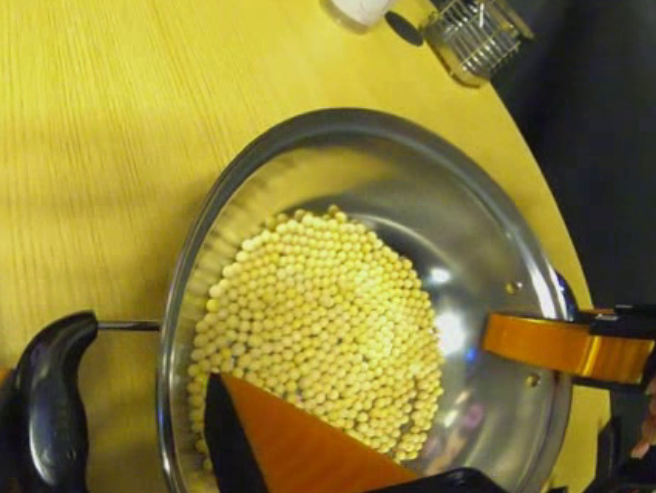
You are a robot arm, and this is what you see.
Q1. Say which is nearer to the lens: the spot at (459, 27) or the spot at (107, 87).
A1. spot at (107, 87)

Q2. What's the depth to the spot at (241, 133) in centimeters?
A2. 28.6

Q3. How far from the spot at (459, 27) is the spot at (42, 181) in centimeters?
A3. 47.6

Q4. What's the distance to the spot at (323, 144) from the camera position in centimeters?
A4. 21.7

